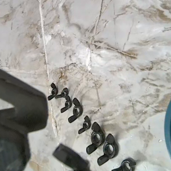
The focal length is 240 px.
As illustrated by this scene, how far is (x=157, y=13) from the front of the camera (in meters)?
0.305

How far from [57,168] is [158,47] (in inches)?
8.99

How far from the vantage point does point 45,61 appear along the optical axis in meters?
0.433

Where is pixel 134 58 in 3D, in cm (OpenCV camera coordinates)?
(6.5, -3.6, 32.0)

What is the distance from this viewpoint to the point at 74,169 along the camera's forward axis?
97 mm

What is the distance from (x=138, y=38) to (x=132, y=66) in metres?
0.036

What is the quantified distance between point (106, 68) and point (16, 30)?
10.20 inches

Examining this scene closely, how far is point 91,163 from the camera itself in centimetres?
34.7

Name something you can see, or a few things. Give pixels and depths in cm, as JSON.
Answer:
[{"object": "wing nut", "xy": [70, 159], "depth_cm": 9.3}]

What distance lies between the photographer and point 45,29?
44.4 centimetres

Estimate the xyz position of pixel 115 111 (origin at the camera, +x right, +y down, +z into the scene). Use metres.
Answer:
(0.041, 0.030, 0.330)

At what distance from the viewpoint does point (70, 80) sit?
1.275 ft

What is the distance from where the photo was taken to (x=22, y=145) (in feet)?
0.258

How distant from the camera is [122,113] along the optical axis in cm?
32.4
